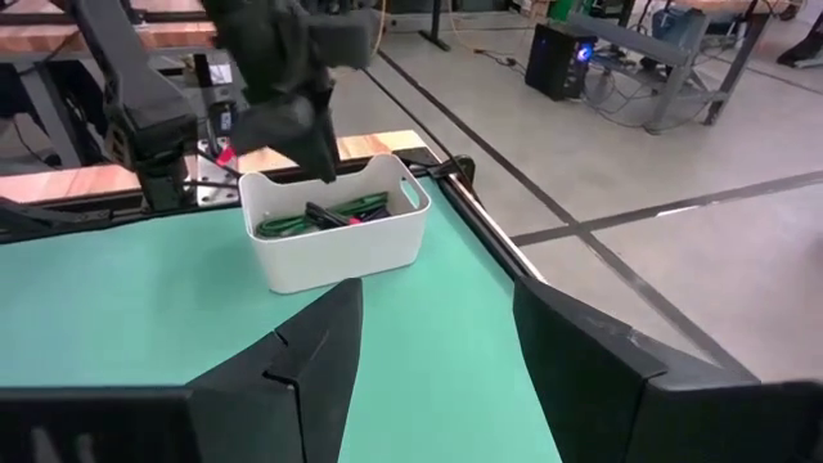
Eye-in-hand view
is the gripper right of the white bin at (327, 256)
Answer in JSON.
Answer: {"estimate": true}
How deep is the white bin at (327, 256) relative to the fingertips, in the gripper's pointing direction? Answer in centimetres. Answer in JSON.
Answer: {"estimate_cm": 29.5}
